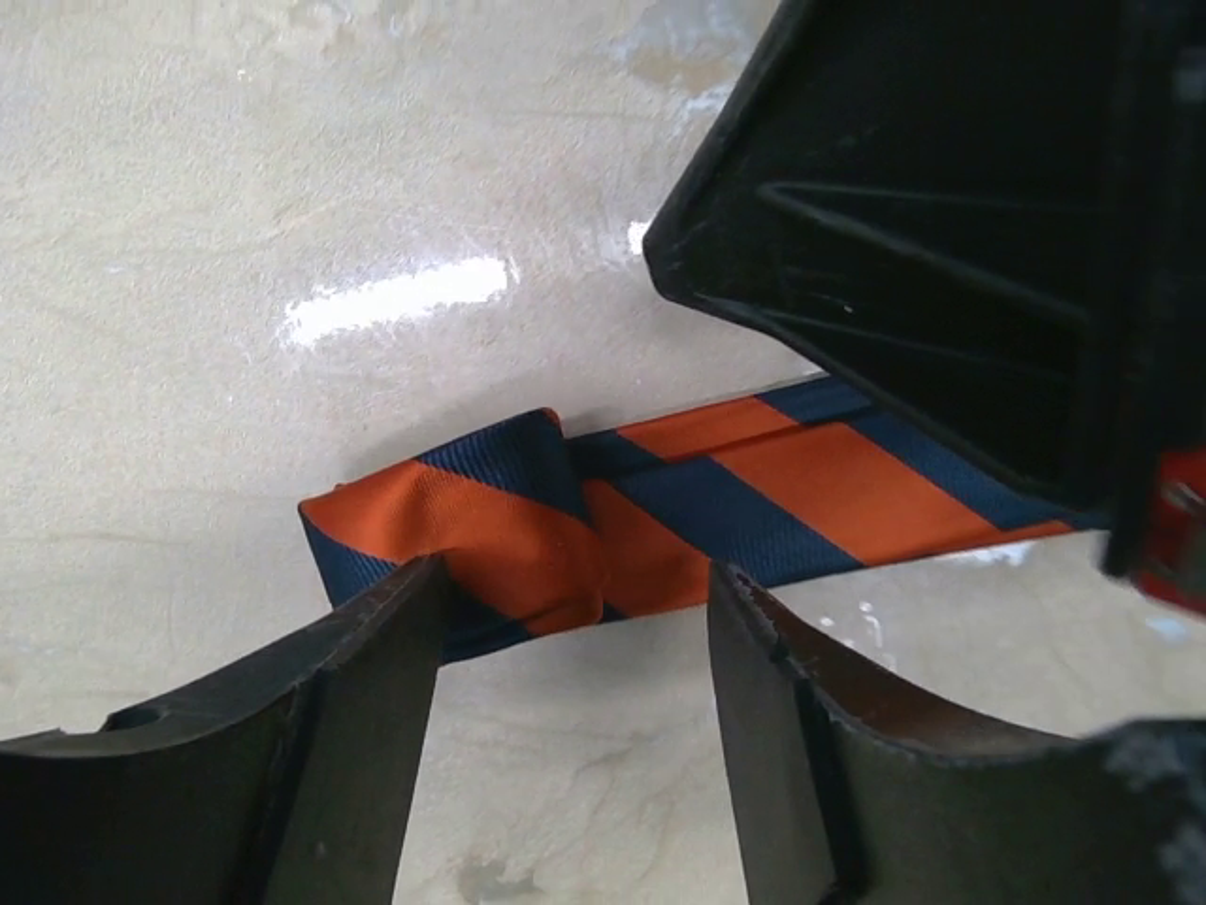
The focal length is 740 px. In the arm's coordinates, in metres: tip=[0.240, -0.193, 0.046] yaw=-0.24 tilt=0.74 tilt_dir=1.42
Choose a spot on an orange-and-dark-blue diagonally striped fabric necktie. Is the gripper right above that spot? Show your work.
Orange-and-dark-blue diagonally striped fabric necktie: pixel (798, 481)
Where the gripper would land: (574, 579)
Gap right in the picture ≈ 0.048 m
Gap up in the picture ≈ 0.017 m
Picture right, in the arm's axes = (cos(yaw), sin(yaw)) = (cos(-0.24), sin(-0.24)) = (0.971, -0.238)
Picture up, in the arm's axes = (-sin(yaw), cos(yaw)) = (0.238, 0.971)
Move = gap right · picture right + gap up · picture up = 0.048 · (0.971, -0.238) + 0.017 · (0.238, 0.971) = (0.051, 0.005) m
New position = tip + move = (0.240, -0.193) + (0.051, 0.005) = (0.291, -0.188) m
Length of the move = √(0.051² + 0.005²) = 0.051 m
Lined up (within 0.02 m)? 0.051 ≥ 0.02, so no
